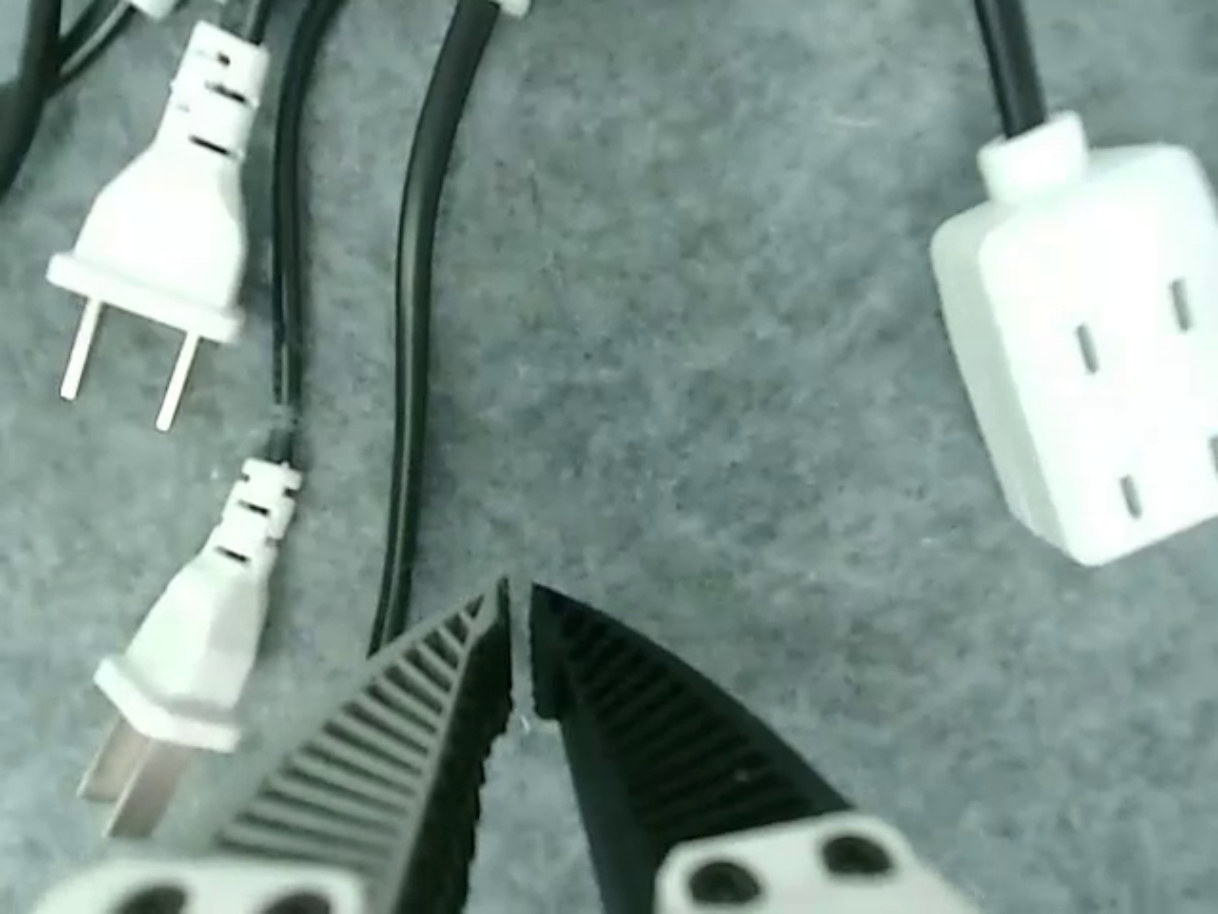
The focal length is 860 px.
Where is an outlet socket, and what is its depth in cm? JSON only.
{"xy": [1104, 334], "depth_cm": 10.3}
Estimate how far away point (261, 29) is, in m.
0.106
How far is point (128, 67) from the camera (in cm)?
10.6
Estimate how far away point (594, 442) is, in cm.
11.7
